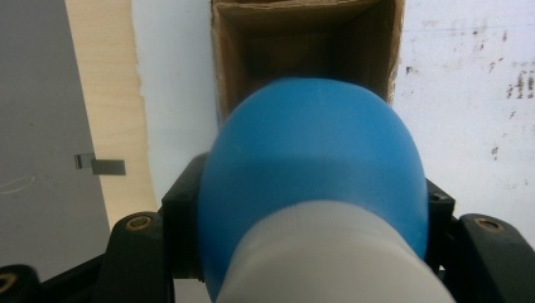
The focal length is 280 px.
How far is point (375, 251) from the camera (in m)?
0.049
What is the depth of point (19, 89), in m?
1.001
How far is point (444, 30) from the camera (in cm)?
29.1
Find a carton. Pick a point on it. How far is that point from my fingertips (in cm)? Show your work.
Where the fingertips would meet: at (291, 169), depth ≈ 11.4 cm
Carton: at (329, 39), depth ≈ 29.3 cm
Forward = object depth - fingertip depth = 29.3 - 11.4 = 17.9 cm
Right of the fingertips ≈ 5.7 cm
Down from the fingertips ≈ -12.8 cm
Distance = sqrt(forward^2 + right^2 + down^2) = sqrt(17.9^2 + 5.7^2 + (-12.8)^2) = 22.7 cm
